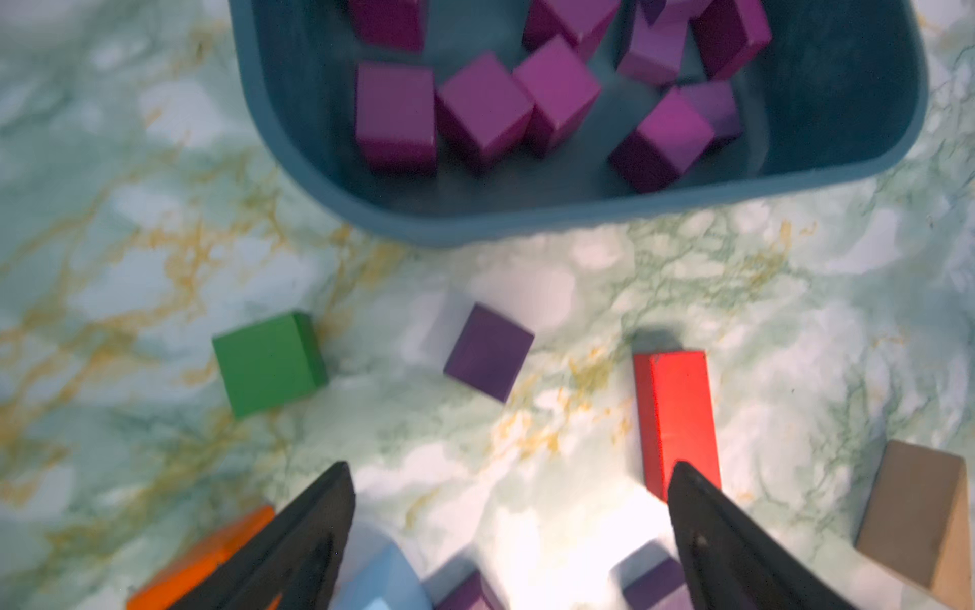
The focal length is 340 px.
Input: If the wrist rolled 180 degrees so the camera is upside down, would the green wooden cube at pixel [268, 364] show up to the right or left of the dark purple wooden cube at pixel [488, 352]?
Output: right
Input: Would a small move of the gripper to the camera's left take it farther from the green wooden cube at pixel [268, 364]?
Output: no
